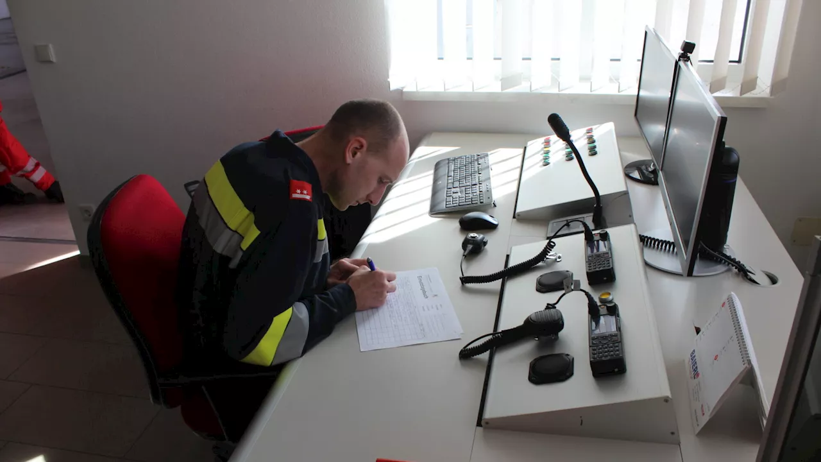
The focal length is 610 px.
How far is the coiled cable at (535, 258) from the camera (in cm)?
137.1
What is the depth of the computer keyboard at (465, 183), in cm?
188.7
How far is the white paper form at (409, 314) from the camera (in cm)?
129.4
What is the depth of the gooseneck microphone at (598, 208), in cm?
155.5
